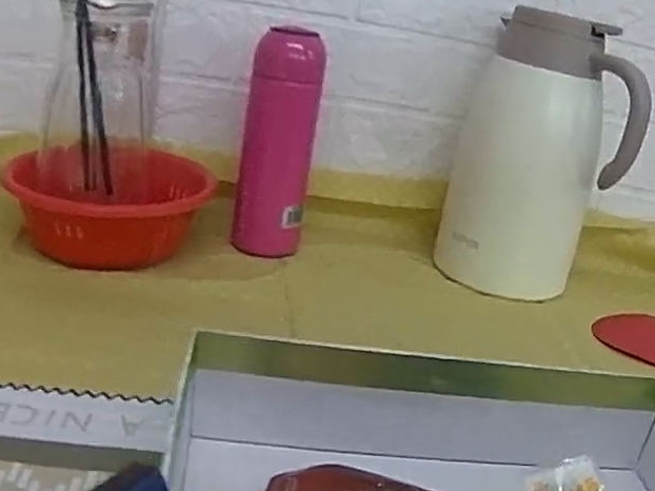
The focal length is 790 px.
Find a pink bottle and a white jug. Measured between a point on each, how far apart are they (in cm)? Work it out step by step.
Pink bottle: at (286, 87), depth ≈ 63.8 cm
White jug: at (520, 188), depth ≈ 68.6 cm
Difference in the image plane ≈ 21.5 cm
Depth difference = 68.6 − 63.8 = 4.8 cm
Straight-line distance = √(difference in the image plane² + depth difference²) = √(21.5² + 4.8²) = 22.0 cm
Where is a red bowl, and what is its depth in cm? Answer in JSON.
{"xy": [104, 235], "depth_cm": 56.5}
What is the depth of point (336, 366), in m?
0.414
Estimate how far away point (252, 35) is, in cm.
69.8
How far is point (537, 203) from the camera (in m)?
0.690
